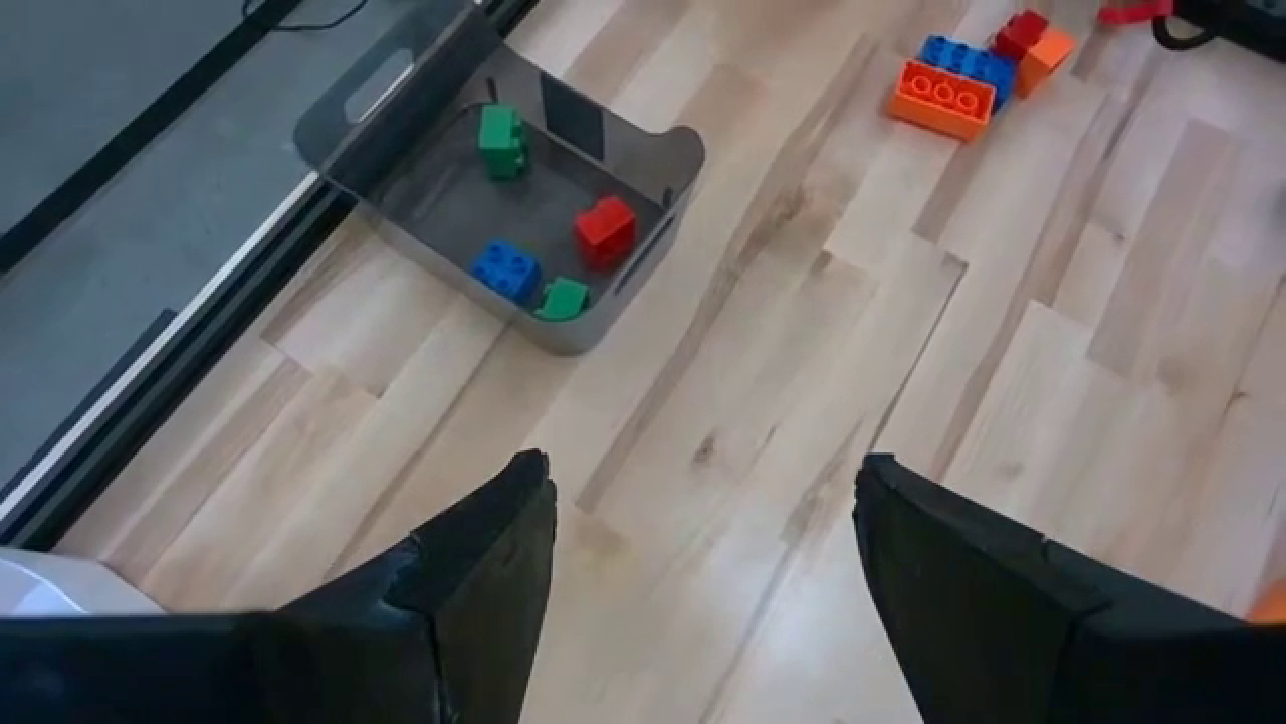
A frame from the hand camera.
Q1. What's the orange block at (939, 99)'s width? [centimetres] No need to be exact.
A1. About 4cm, judging by the image.

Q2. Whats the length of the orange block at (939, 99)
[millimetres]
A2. close to 66mm

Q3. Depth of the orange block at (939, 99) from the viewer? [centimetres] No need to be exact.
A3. 44cm or so.

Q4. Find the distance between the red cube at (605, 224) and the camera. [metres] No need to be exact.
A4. Maybe 0.39m.

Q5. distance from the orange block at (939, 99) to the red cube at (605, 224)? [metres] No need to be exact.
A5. Close to 0.25m.

